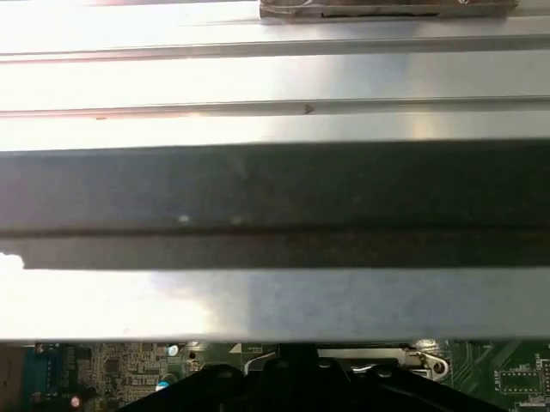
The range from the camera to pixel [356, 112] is 9 inches.
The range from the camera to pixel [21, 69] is 9 inches.
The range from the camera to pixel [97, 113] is 9 inches.
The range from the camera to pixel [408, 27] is 9 inches.
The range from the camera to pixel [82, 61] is 9 inches.
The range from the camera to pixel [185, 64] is 9 inches.
